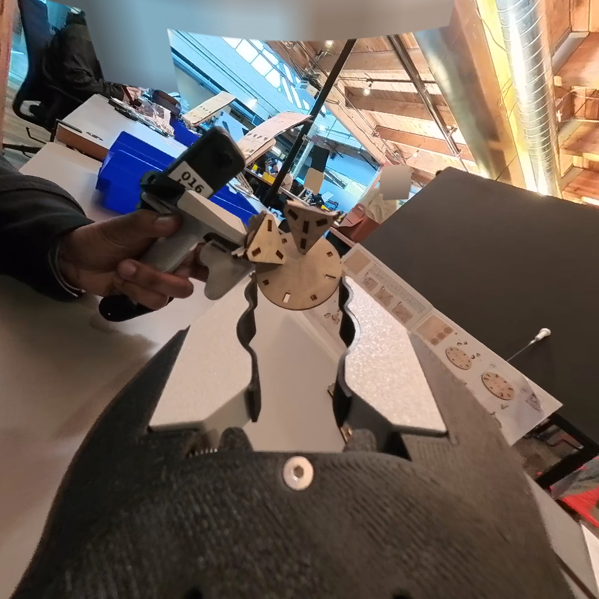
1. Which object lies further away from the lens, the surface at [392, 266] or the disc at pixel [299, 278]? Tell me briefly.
The surface at [392, 266] is the more distant one.
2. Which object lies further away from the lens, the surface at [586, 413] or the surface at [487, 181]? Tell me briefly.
The surface at [487, 181] is the more distant one.
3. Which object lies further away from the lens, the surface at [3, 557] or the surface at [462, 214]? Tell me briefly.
The surface at [462, 214] is the more distant one.
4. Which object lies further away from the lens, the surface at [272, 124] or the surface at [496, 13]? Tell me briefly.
The surface at [496, 13] is the more distant one.
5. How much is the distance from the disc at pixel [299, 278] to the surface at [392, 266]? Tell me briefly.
~39.0 cm
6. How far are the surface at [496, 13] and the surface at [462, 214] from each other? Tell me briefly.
Around 299.2 cm, point to point.
